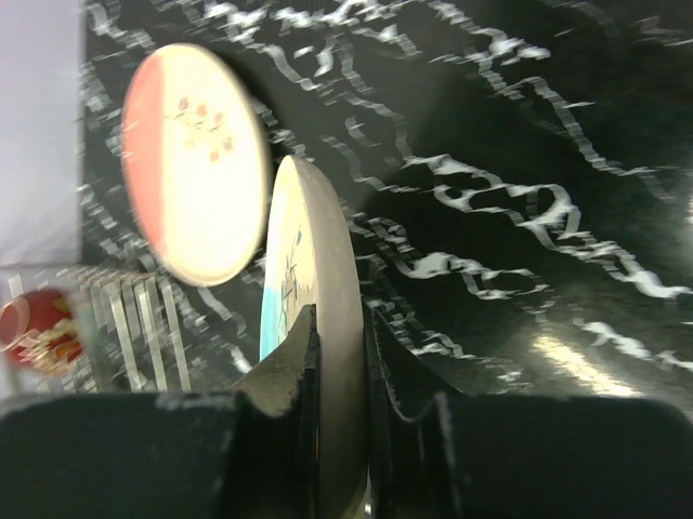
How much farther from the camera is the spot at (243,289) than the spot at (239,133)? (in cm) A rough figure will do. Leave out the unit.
5

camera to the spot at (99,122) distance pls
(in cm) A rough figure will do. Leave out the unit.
48

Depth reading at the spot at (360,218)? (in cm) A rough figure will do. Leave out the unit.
29

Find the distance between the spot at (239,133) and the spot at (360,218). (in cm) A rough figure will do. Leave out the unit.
13

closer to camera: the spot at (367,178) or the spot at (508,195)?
spot at (508,195)

